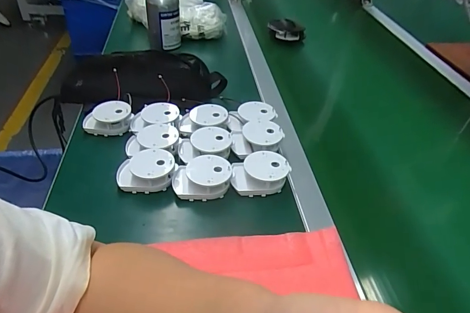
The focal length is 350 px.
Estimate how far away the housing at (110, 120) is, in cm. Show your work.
Opposite edges: (83, 120), (131, 120)
Actual size ≈ 8.5 cm
Size in the image = 131 − 83 = 48 px
Distance from the camera = focal length × actual size / size in the image = 350 × 8.5 / 48 = 62.0 cm
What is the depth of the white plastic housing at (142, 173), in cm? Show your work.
Opposite edges: (117, 171), (174, 171)
Actual size ≈ 8.5 cm
Size in the image = 174 − 117 = 57 px
Distance from the camera = focal length × actual size / size in the image = 350 × 8.5 / 57 = 52.2 cm
